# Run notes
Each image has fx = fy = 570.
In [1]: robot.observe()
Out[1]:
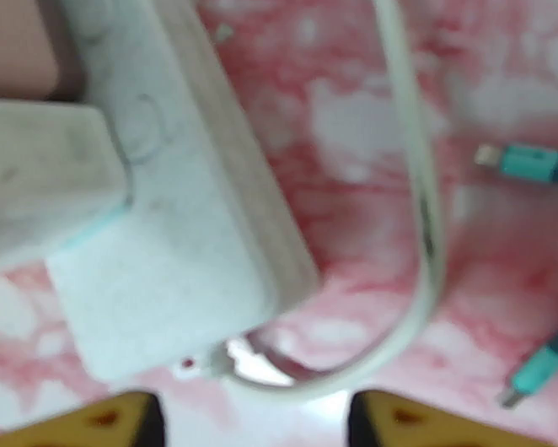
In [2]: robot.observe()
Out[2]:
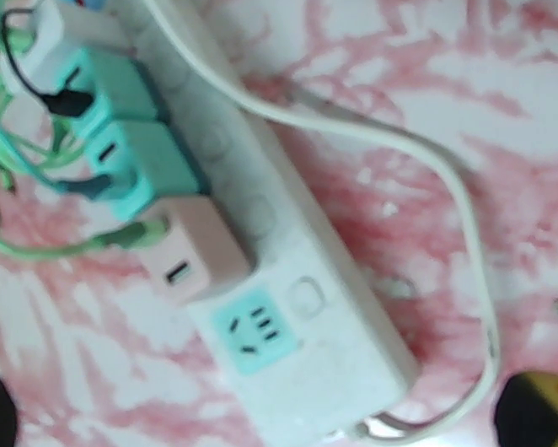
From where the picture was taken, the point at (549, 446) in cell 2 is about 7.8 centimetres away.
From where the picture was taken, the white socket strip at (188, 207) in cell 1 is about 14.5 centimetres away.
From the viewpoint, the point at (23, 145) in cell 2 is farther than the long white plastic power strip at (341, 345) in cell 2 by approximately 12.9 centimetres.
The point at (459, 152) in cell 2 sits 24.0 centimetres from the camera.
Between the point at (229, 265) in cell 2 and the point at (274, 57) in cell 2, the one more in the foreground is the point at (229, 265) in cell 2.
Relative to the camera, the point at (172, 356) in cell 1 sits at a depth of 15.4 centimetres.
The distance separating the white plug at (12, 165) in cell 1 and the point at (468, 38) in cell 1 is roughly 11.9 centimetres.
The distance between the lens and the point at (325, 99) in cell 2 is 26.6 centimetres.
